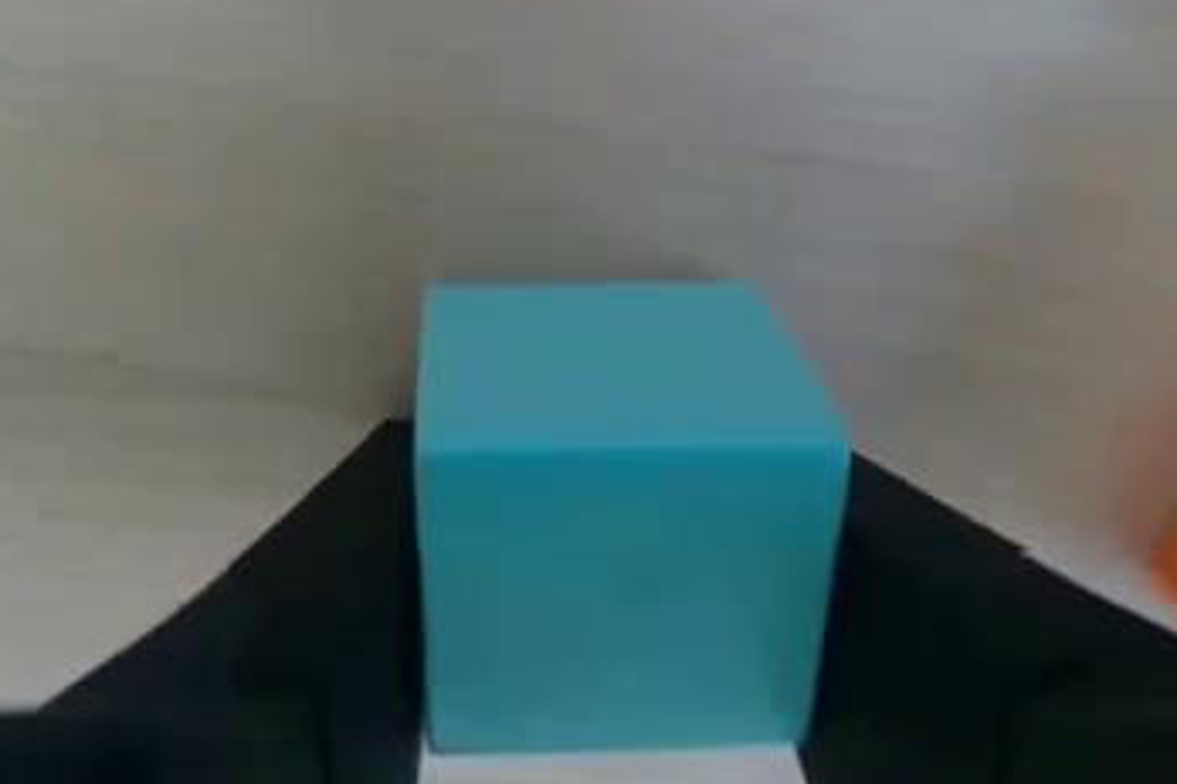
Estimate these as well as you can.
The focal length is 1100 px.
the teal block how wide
3.0 centimetres
